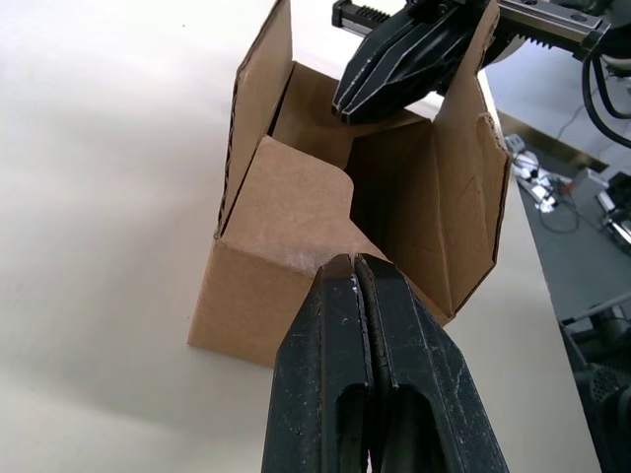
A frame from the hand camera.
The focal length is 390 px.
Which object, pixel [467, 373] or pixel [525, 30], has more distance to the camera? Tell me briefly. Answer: It would be pixel [525, 30].
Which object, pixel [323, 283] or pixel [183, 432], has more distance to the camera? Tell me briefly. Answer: It would be pixel [183, 432].
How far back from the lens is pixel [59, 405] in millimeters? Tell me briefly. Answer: Looks like 106 mm.
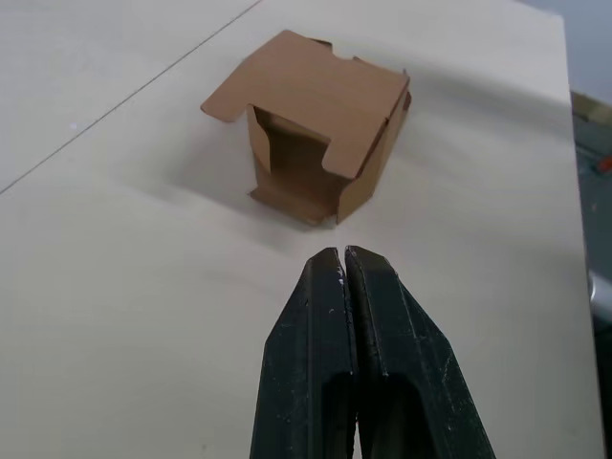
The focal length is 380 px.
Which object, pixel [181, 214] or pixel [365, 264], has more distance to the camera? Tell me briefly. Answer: It would be pixel [181, 214].
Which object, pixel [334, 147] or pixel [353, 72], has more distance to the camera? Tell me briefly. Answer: It would be pixel [353, 72].
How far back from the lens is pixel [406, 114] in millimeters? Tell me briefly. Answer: Looks like 351 mm.
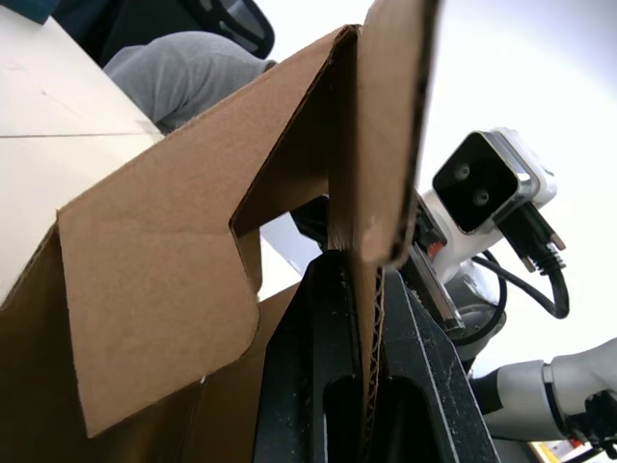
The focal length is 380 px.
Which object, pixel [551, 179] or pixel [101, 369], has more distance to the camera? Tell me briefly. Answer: It would be pixel [551, 179].
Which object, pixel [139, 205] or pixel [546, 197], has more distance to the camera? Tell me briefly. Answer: It would be pixel [546, 197].
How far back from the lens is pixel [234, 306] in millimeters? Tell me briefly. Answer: Looks like 72 mm.
